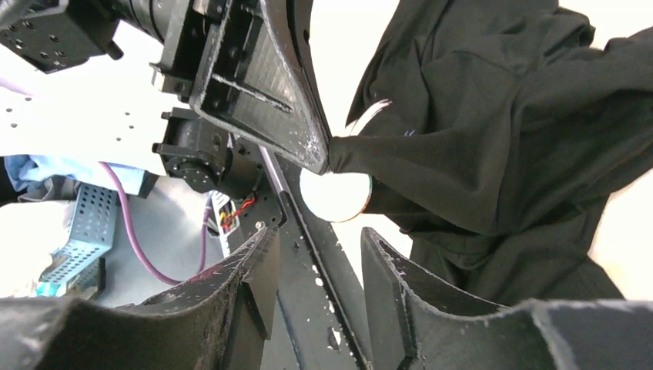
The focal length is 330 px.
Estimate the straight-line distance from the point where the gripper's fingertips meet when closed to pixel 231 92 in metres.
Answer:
0.102

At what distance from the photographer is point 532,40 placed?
0.285 metres

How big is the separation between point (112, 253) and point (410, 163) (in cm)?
69.7

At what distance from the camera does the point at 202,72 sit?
18.2 centimetres

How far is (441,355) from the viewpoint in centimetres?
5.2

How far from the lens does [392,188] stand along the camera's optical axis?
0.573 ft

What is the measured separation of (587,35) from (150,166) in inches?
18.04

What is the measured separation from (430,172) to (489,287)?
5.16 inches

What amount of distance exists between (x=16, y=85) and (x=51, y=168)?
0.951 feet

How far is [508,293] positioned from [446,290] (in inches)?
8.37

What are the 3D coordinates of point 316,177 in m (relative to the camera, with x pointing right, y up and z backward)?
(-0.005, 0.005, -0.182)

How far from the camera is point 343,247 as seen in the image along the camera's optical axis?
38.3cm

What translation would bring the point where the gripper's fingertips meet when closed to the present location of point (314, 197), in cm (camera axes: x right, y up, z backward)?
(-0.3, 1.5, -3.4)

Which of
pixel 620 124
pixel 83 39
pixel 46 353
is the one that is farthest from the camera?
pixel 620 124

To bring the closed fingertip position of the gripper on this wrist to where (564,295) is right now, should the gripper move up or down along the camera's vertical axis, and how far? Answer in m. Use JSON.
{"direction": "down", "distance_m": 0.061}

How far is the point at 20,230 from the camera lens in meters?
0.577

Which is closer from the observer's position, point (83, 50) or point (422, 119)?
point (83, 50)

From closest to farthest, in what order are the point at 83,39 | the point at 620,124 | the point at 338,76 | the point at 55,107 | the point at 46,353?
1. the point at 46,353
2. the point at 83,39
3. the point at 620,124
4. the point at 55,107
5. the point at 338,76

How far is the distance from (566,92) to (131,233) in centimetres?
43.2

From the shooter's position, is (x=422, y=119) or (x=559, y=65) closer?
(x=559, y=65)

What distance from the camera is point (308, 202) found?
0.605 feet

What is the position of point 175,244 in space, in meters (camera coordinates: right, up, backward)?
(-0.255, -0.097, -0.561)

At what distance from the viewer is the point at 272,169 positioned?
1.631 ft

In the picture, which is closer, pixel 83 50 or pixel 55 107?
pixel 83 50

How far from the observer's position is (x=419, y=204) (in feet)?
0.599

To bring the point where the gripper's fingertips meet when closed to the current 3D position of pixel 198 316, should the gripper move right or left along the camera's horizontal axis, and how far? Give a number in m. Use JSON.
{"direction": "left", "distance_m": 0.017}

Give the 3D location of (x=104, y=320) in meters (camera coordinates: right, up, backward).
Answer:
(-0.024, -0.014, -0.035)
